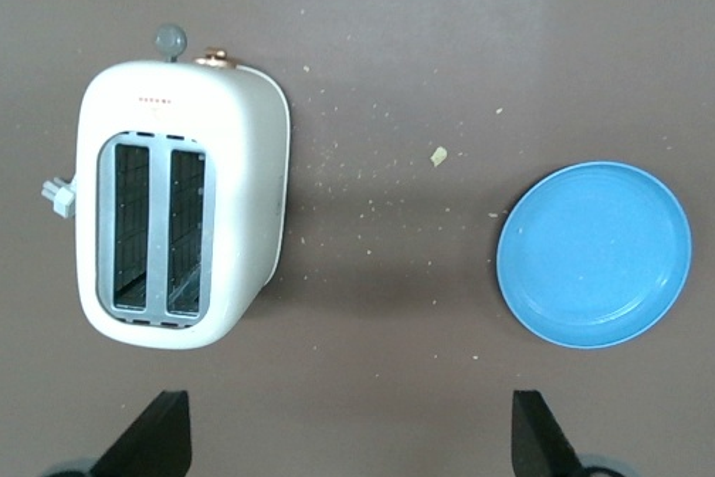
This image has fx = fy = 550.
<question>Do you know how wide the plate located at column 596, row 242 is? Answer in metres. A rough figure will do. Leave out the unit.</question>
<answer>0.20</answer>
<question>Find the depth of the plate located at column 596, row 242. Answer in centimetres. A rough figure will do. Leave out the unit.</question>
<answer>57</answer>
